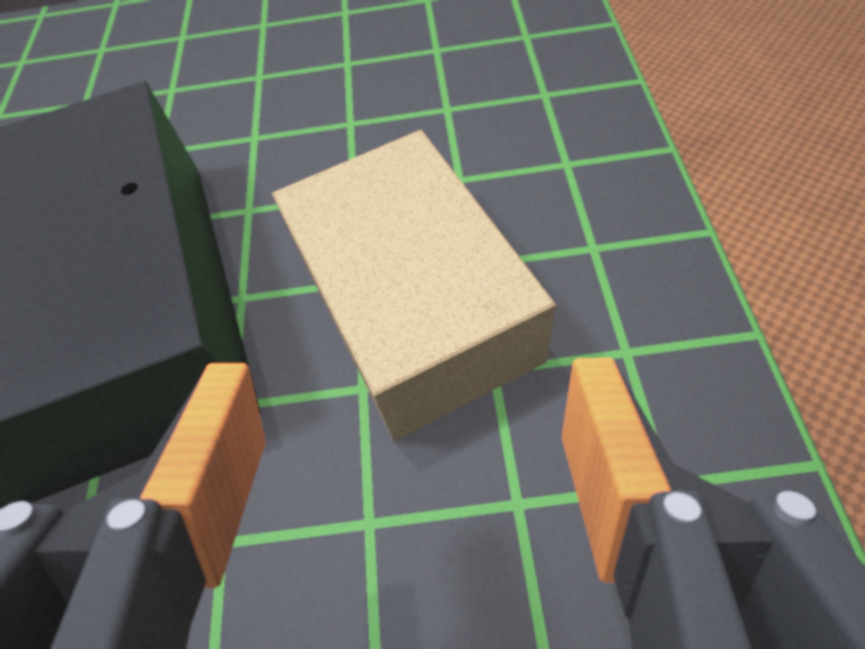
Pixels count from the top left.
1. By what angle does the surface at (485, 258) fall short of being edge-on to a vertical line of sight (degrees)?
90
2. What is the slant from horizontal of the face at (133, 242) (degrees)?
0
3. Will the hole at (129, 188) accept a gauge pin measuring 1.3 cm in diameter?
no
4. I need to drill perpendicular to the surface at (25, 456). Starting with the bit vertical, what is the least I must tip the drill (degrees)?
90
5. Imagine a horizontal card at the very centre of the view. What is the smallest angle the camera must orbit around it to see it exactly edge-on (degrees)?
58
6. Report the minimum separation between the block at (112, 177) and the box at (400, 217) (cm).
3.1
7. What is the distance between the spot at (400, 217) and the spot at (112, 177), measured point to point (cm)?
10.0
